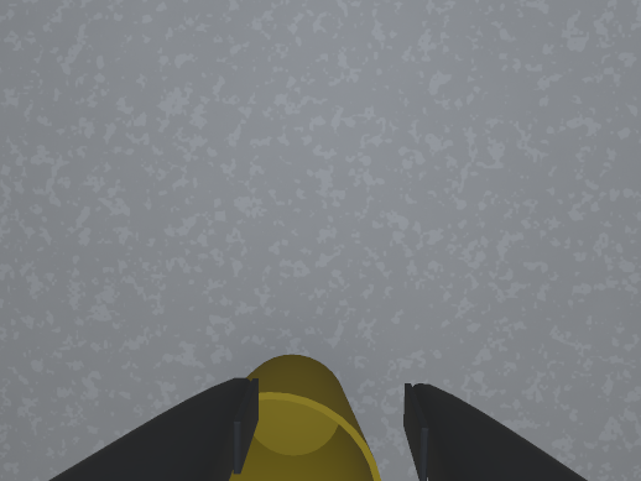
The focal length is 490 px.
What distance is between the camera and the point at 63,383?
0.987 ft

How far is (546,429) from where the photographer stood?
29.3cm

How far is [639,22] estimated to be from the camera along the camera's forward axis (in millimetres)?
274

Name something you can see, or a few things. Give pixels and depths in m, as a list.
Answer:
- cup [305,446]: 0.295 m

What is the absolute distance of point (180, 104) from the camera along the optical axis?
0.285m

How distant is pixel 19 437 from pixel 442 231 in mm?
288

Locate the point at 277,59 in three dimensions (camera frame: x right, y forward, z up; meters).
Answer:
(-0.025, 0.282, 0.104)

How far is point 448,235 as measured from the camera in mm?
286

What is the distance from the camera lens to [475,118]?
0.921 feet

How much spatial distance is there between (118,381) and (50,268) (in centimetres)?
8.0

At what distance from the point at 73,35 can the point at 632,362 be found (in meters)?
0.376

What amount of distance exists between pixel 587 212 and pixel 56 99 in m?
0.315

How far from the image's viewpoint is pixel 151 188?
29.0cm

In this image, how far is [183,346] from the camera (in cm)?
29.7

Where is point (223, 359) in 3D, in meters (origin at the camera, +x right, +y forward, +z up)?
(-0.058, 0.296, -0.071)
